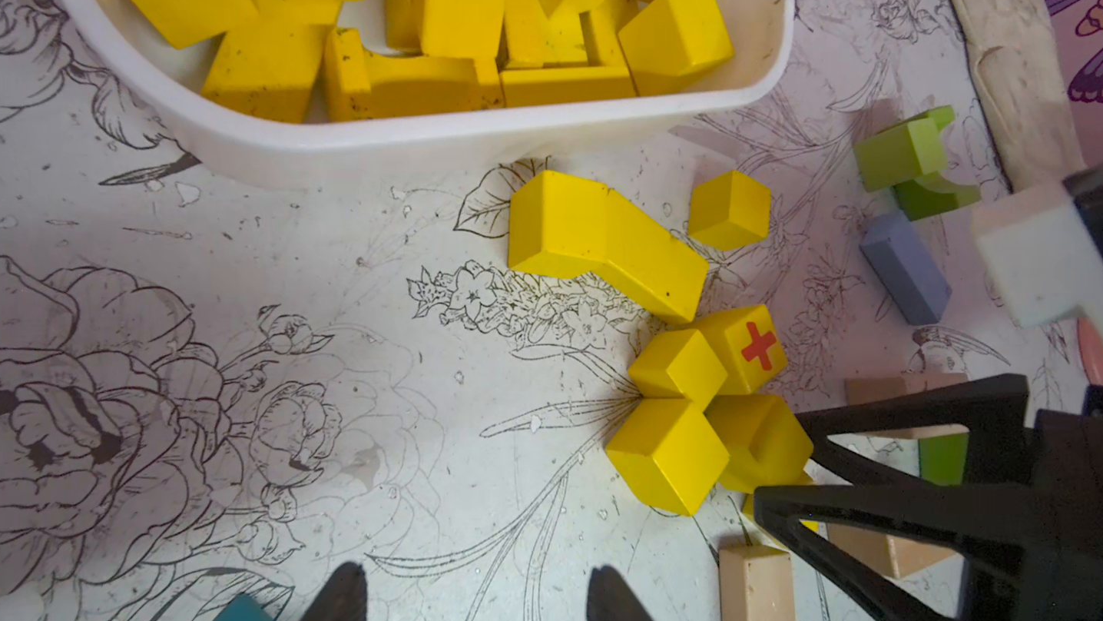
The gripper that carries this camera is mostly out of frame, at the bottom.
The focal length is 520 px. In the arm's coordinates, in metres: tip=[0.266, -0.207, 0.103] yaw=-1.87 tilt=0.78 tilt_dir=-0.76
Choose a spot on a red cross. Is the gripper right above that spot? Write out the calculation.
Red cross: at (763, 341)
Going straight down, the gripper lands at: (371, 513)
Gap right in the picture ~ 0.162 m
Gap up in the picture ~ 0.061 m
Picture right, in the arm's axes = (cos(yaw), sin(yaw)) = (cos(-1.87), sin(-1.87)) = (-0.295, -0.956)
Picture up, in the arm's axes = (-sin(yaw), cos(yaw)) = (0.956, -0.295)
Move = gap right * picture right + gap up * picture up = 0.162 * (-0.295, -0.956) + 0.061 * (0.956, -0.295) = (0.011, -0.173) m
Goal = tip + move = (0.266, -0.207) + (0.011, -0.173) = (0.277, -0.380) m
Distance to move = sqrt(0.011**2 + (-0.173)**2) = 0.173 m
Lined up (within 0.02 m)? 0.173 >= 0.02, so no
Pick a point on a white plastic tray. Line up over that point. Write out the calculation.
White plastic tray: at (256, 149)
Going straight down, the gripper lands at: (371, 513)
Gap right in the picture ~ -0.045 m
Gap up in the picture ~ 0.088 m
Picture right, in the arm's axes = (cos(yaw), sin(yaw)) = (cos(-1.87), sin(-1.87)) = (-0.295, -0.956)
Picture up, in the arm's axes = (-sin(yaw), cos(yaw)) = (0.956, -0.295)
Move = gap right * picture right + gap up * picture up = -0.045 * (-0.295, -0.956) + 0.088 * (0.956, -0.295) = (0.097, 0.017) m
Goal = tip + move = (0.266, -0.207) + (0.097, 0.017) = (0.363, -0.190) m
Distance to move = sqrt(0.097**2 + 0.017**2) = 0.098 m
Lined up to begin with (within 0.02 m)? 0.098 >= 0.02, so no
